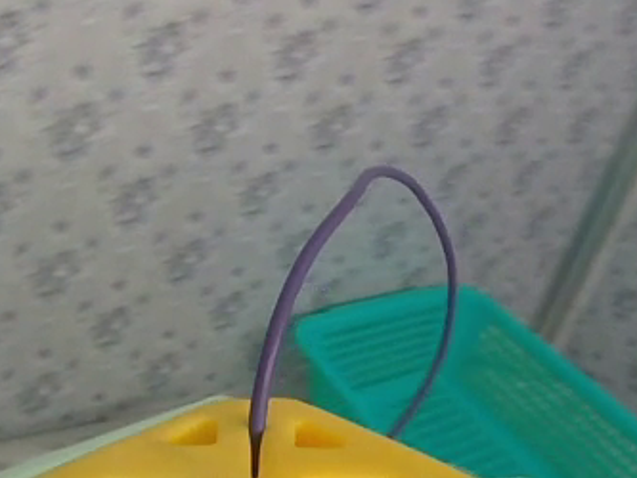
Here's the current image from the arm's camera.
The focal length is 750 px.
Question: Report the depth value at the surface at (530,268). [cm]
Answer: Approximately 97.0 cm.

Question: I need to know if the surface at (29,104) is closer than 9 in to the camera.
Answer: nope

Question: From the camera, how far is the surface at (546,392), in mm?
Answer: 801 mm.

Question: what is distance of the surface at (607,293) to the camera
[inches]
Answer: Around 38.5 in.

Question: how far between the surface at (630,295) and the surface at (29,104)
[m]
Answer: Approximately 0.749 m.

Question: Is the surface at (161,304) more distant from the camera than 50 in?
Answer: nope

